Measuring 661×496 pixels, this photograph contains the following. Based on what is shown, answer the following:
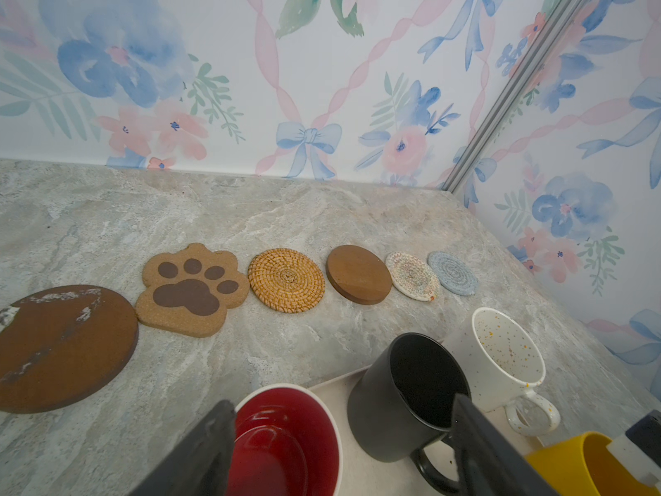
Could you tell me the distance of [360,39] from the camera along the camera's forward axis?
49.4cm

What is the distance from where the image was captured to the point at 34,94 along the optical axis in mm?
372

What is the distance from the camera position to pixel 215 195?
46.3 cm

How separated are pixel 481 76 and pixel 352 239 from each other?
506mm

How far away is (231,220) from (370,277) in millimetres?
232

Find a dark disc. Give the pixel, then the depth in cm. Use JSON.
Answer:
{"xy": [51, 347], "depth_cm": 24.0}

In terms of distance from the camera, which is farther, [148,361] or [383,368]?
[148,361]

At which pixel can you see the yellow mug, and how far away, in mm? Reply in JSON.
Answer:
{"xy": [566, 468], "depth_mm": 239}

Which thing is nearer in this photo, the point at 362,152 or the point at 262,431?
the point at 262,431

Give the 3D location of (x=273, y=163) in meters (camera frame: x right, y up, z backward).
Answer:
(-0.115, 0.161, -0.576)

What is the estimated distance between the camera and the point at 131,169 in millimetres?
441

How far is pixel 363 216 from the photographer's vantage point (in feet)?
1.882

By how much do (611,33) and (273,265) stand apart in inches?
31.27

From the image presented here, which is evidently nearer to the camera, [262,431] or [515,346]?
[262,431]

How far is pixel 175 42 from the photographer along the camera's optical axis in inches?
15.60

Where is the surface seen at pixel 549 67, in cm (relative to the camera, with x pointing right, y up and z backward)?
(51.7, 39.6, -64.8)

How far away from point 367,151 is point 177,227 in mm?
445

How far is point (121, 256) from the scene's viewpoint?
0.333m

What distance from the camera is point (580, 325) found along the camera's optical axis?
22.17 inches
